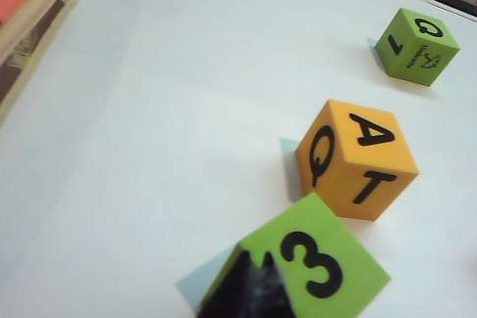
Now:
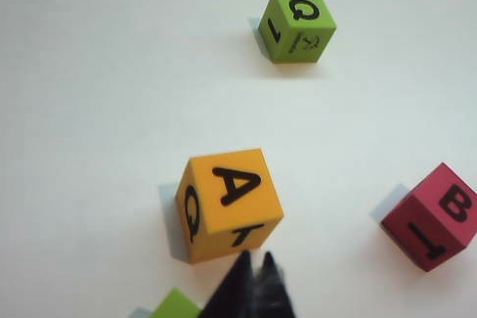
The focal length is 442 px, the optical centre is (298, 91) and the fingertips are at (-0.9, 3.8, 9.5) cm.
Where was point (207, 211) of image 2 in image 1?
[344, 144]
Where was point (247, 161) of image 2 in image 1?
[381, 118]
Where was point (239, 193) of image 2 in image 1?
[374, 140]
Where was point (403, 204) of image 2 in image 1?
out of view
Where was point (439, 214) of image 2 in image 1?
out of view
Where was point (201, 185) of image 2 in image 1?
[339, 122]
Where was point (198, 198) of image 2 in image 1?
[336, 132]
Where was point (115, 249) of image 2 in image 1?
[237, 175]
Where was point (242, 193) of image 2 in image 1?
[377, 141]
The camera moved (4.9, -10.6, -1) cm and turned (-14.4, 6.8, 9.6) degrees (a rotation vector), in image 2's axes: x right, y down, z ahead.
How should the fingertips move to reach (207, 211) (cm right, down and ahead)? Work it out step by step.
Same point in image 1: (344, 144)
Lens distortion: small
Without the rotation = (344, 144) rotated by (14.4, -6.8, -9.6) degrees = (290, 29)
Disparity in y = 29 - 211 = -182 px
Pixels from centre = 29 - 91 = -62 px
Depth = (focal length * move down - pixels from centre * move ahead) / disparity = (442 * (-10.6) - (-62) * (-1)) / (-182) = (-4685.2 - 62) / (-182) = -4747.2 / (-182) = 26.1 cm
Right of the camera = (x - centre x) * depth / focal length = (207 - 298) * 26.1 / 442 = -5.4 cm
Down from the camera = (y - centre y) * depth / focal length = (211 - 91) * 26.1 / 442 = 7.1 cm
From the fingertips = (right, down, depth) - fingertips = (-5.4, 7.1, 26.1) - (-0.9, 3.8, 9.5) = (-4.5, 3.3, 16.6) cm
Between the fingers? no
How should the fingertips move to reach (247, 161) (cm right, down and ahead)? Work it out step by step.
Same point in image 1: (381, 118)
Lens distortion: small
Without the rotation = (381, 118) rotated by (14.4, -6.8, -9.6) degrees = (323, -3)
Disparity in y = -3 - 161 = -164 px
Pixels from centre = -3 - 91 = -94 px
Depth = (focal length * move down - pixels from centre * move ahead) / disparity = (442 * (-10.6) - (-94) * (-1)) / (-164) = (-4685.2 - 94) / (-164) = -4779.2 / (-164) = 29.1 cm
Right of the camera = (x - centre x) * depth / focal length = (247 - 298) * 29.1 / 442 = -3.4 cm
Down from the camera = (y - centre y) * depth / focal length = (161 - 91) * 29.1 / 442 = 4.6 cm
From the fingertips = (right, down, depth) - fingertips = (-3.4, 4.6, 29.1) - (-0.9, 3.8, 9.5) = (-2.5, 0.8, 19.6) cm
Between the fingers? no
